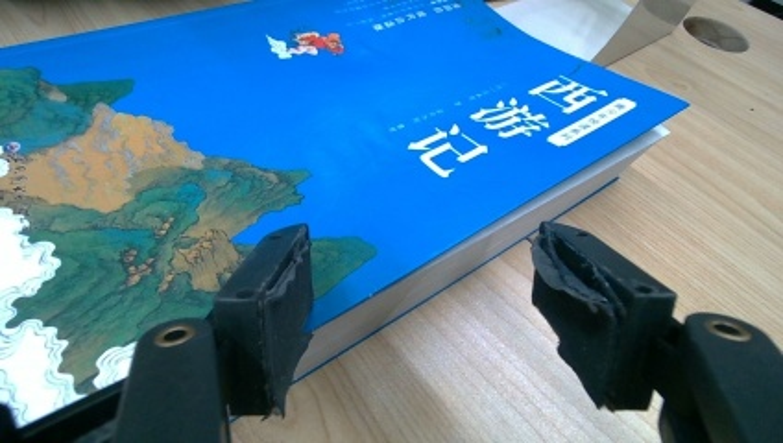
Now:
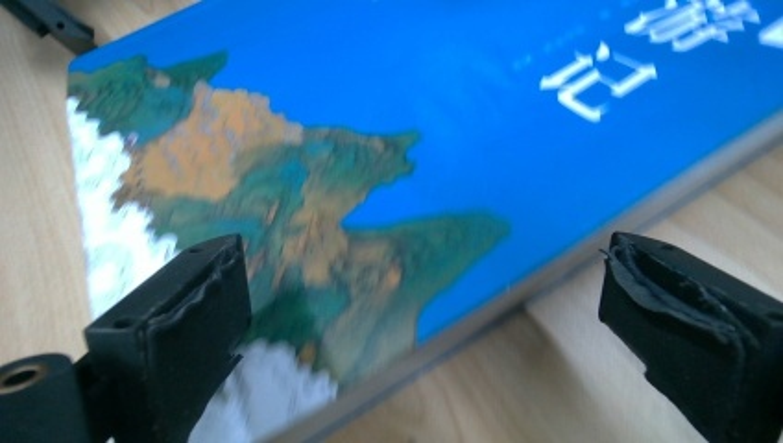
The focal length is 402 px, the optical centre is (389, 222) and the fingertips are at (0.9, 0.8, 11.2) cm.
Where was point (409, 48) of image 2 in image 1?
[307, 102]
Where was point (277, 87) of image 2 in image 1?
[183, 118]
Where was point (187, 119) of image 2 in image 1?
[82, 135]
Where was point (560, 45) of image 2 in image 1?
[425, 119]
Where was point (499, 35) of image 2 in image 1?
[381, 103]
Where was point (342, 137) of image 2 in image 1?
[241, 168]
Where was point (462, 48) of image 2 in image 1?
[351, 109]
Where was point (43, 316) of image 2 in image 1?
out of view
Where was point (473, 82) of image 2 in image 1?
[358, 136]
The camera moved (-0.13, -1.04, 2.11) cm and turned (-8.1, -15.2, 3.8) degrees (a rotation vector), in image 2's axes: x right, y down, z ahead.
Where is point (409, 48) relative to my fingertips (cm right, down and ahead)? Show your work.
Same point in image 1: (307, 102)
Lens distortion: small
Without the rotation = (307, 102) rotated by (8.1, 15.2, -3.8) degrees = (404, 43)
Shift in x = 404 - 409 = -5 px, too small to triangulate
Estimated depth ≈ 13.3 cm
Right of the camera = (x - centre x) · depth / focal length = (409 - 389) · 13.3 / 402 = 0.7 cm
Down from the camera = (y - centre y) · depth / focal length = (48 - 222) · 13.3 / 402 = -5.8 cm
From the fingertips = (right, down, depth) - fingertips = (0.7, -5.8, 13.3) - (0.9, 0.8, 11.2) = (-0.2, -6.6, 2.1) cm
Between the fingers? no
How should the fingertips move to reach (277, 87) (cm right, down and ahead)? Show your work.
Same point in image 1: (183, 118)
Lens distortion: small, but the point shifts too little to triangulate reliably
Estimated depth ≈ 13.3 cm
Right of the camera = (x - centre x) · depth / focal length = (277 - 389) · 13.3 / 402 = -3.7 cm
Down from the camera = (y - centre y) · depth / focal length = (87 - 222) · 13.3 / 402 = -4.5 cm
From the fingertips = (right, down, depth) - fingertips = (-3.7, -4.5, 13.3) - (0.9, 0.8, 11.2) = (-4.6, -5.3, 2.1) cm
Between the fingers? no
